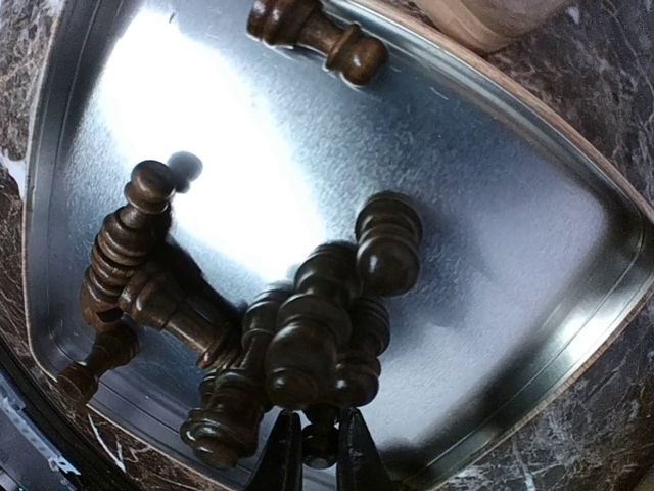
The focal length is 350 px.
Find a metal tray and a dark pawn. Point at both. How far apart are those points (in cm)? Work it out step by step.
Metal tray: at (539, 248), depth ~ 7.5 cm
Dark pawn: at (314, 319), depth ~ 6.1 cm
Offset in the image plane ~ 5.7 cm
Depth offset = 7.5 - 6.1 = 1.4 cm
Total distance = sqrt(offset in the image plane**2 + depth offset**2) = sqrt(5.7**2 + 1.4**2) = 5.9 cm
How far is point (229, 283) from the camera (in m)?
0.10
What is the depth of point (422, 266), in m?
0.08
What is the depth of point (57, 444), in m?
0.19
